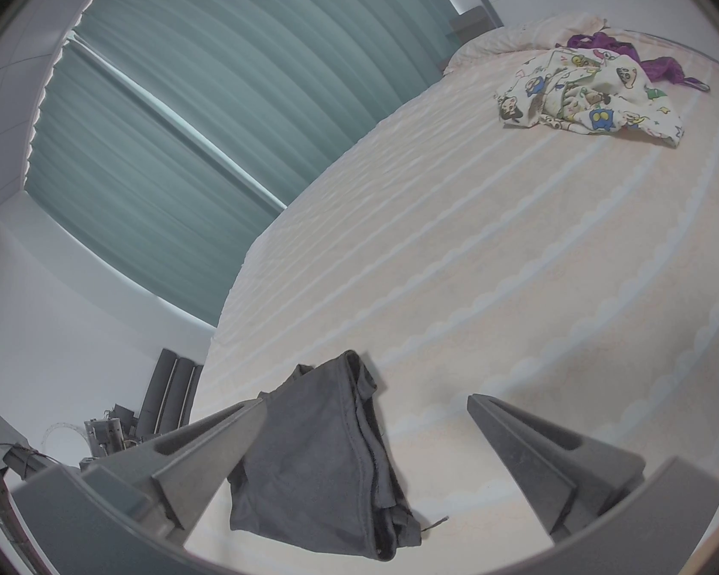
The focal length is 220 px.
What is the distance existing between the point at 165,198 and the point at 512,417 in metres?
2.032

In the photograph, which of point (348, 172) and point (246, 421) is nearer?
point (246, 421)

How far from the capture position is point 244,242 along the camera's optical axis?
1638mm

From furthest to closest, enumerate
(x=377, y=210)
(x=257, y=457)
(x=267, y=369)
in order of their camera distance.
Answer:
1. (x=377, y=210)
2. (x=267, y=369)
3. (x=257, y=457)

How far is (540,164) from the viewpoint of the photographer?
0.226m

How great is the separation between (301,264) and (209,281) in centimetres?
175.7

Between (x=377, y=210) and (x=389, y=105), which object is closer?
(x=377, y=210)

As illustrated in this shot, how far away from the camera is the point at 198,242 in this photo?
5.058ft

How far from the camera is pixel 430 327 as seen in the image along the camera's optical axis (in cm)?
22.6

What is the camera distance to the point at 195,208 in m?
1.366

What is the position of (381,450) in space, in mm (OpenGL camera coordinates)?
(20, -150, -175)

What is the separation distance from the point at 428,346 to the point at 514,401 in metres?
0.097

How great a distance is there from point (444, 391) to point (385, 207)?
35.2cm

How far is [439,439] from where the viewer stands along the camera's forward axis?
0.517ft

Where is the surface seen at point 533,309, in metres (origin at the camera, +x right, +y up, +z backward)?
(0.153, -0.019, -0.163)

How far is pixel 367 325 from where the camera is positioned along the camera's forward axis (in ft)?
0.943

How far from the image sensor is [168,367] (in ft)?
4.976

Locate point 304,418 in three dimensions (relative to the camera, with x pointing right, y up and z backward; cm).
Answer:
(-6.8, -16.0, -24.3)

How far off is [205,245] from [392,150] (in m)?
1.670

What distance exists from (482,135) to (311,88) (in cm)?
122.6

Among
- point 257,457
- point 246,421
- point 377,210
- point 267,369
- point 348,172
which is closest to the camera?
point 246,421

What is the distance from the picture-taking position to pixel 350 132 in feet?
4.079

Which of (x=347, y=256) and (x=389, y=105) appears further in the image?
(x=389, y=105)
